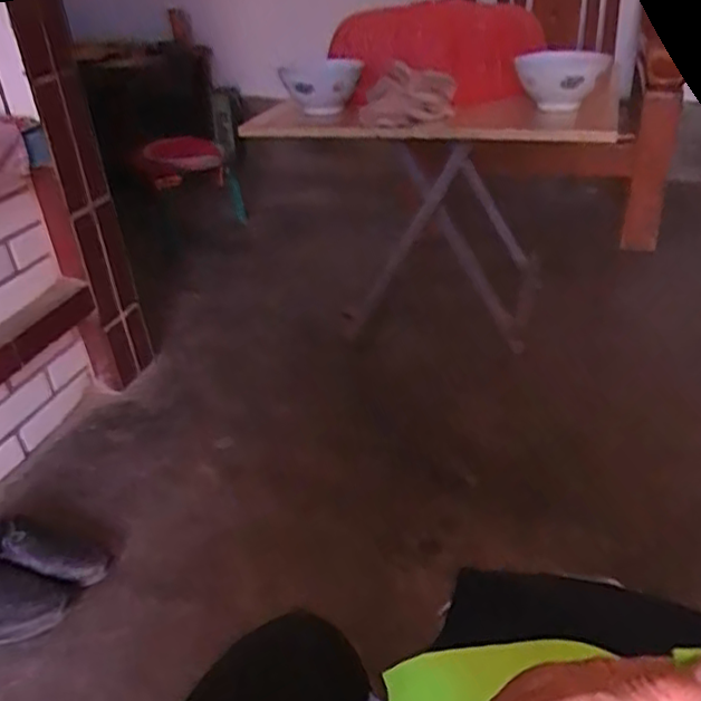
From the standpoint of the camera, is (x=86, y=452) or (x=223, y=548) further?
(x=86, y=452)

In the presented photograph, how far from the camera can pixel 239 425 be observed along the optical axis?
1.39m

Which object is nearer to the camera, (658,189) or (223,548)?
(223,548)

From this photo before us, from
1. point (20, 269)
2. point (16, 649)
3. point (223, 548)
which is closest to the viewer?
point (16, 649)

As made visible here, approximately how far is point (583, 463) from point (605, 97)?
670mm

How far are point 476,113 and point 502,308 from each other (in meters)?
0.42

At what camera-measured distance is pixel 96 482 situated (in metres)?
1.27

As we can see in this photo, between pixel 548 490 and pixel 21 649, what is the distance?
0.82 m

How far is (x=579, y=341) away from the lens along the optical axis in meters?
1.59

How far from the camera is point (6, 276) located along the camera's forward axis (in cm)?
126.7

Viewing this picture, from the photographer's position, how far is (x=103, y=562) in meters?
1.08

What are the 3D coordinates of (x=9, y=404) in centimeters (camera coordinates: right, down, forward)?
(-61.4, 9.7, 127.3)

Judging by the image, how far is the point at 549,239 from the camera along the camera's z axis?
6.726 ft

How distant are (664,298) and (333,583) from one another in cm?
125.0

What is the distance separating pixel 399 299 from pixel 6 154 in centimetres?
81.0

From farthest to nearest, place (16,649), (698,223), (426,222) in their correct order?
(698,223) > (426,222) > (16,649)

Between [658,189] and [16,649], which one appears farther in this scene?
[658,189]

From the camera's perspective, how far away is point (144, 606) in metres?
1.05

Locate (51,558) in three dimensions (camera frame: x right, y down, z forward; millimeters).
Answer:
(-447, 311, 1057)

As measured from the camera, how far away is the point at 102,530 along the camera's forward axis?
110.4 centimetres

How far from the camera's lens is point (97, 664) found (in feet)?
3.20

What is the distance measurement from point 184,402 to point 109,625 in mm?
504

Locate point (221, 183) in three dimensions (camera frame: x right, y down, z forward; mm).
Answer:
(-408, -528, 2236)
